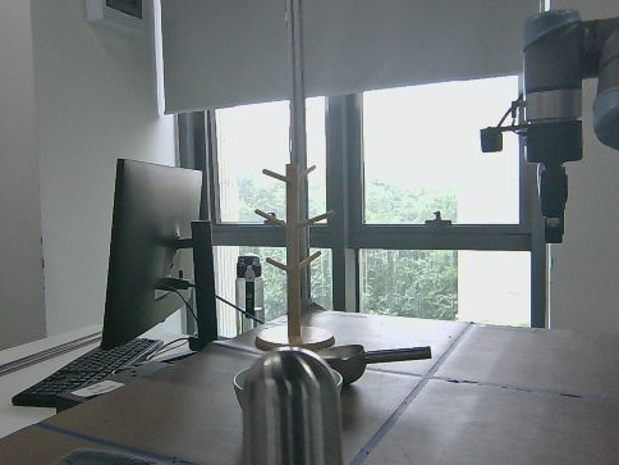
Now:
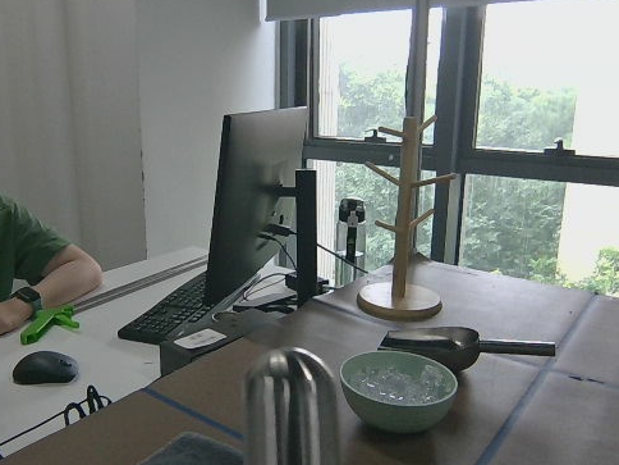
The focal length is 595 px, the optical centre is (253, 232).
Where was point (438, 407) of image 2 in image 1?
hidden
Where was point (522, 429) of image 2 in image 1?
[405, 420]
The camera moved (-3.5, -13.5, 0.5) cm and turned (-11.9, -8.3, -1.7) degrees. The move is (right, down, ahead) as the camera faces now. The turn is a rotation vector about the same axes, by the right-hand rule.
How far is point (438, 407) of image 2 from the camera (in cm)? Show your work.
Match in image 1: hidden, so can't triangulate
Depth ≈ 61.1 cm
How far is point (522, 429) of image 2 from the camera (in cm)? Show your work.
Match in image 1: (405, 420)
Lens distortion: small
Without the rotation = (405, 420) rotated by (11.9, 8.3, 1.7) degrees = (488, 302)
Parallax in y = 302 - 429 = -127 px
Pixels from centre = 302 - 232 = 70 px
Depth = (focal length · move down - pixels from centre · move ahead) / parallax = (595 · (-13.5) - 70 · 0.5) / (-127) = (-8032.5 - 35) / (-127) = -8067.5 / (-127) = 63.5 cm
